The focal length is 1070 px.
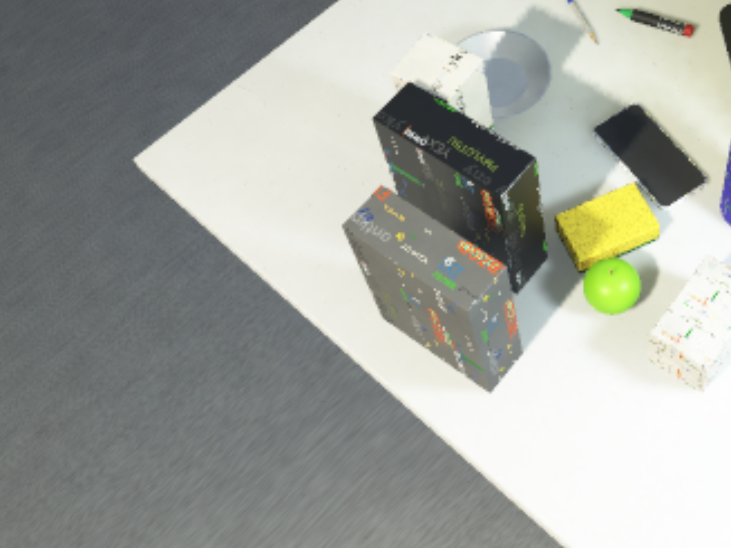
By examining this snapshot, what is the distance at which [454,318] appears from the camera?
105.8cm

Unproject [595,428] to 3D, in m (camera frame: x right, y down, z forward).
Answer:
(0.246, 0.169, 1.152)

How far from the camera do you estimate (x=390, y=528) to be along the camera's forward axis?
6.566 ft

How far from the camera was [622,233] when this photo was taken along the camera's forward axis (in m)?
1.215

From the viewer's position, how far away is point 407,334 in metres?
1.241

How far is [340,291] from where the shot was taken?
1.292 m

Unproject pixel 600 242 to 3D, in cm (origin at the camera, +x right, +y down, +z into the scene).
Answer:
(26.6, -3.5, 121.6)

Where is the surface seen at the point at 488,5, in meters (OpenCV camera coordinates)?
(0.163, -0.367, 1.452)

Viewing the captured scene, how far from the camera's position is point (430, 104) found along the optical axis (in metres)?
1.123

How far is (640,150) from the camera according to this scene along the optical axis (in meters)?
1.291

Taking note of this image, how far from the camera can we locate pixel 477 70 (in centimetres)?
115.9

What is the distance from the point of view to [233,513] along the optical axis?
207.8 cm
